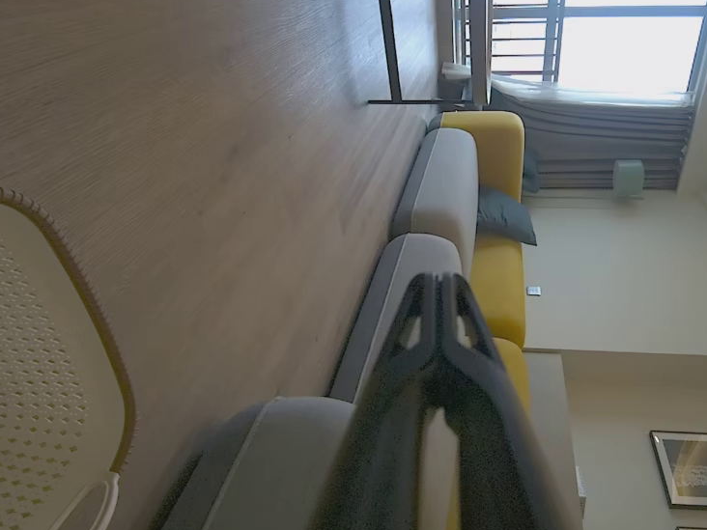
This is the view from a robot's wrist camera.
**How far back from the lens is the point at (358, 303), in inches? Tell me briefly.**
In camera coordinates, the point at (358, 303) has a depth of 68.9 inches.

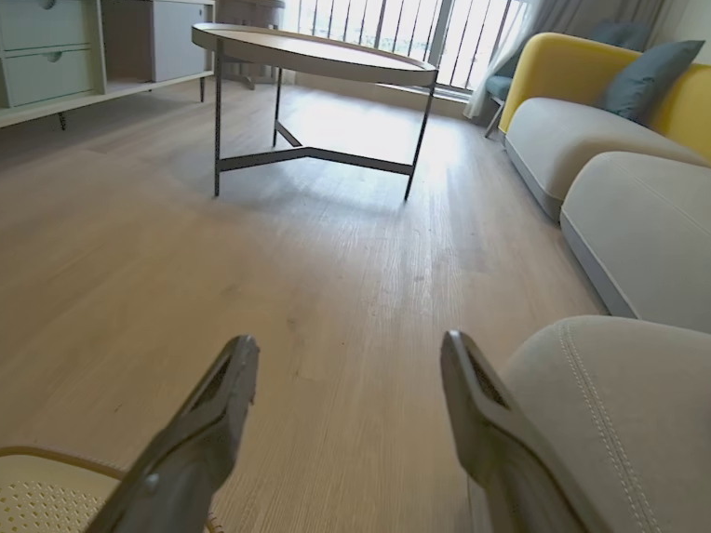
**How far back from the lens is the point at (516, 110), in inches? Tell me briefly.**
In camera coordinates, the point at (516, 110) has a depth of 106.8 inches.

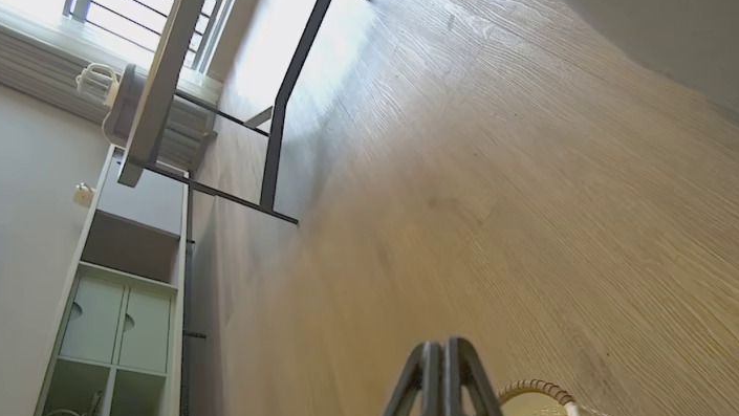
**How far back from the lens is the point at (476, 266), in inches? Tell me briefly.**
In camera coordinates, the point at (476, 266) has a depth of 31.5 inches.

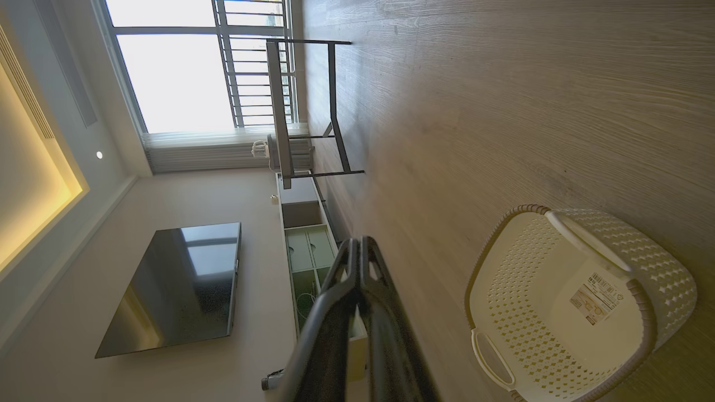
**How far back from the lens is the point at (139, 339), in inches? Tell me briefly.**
In camera coordinates, the point at (139, 339) has a depth of 62.9 inches.

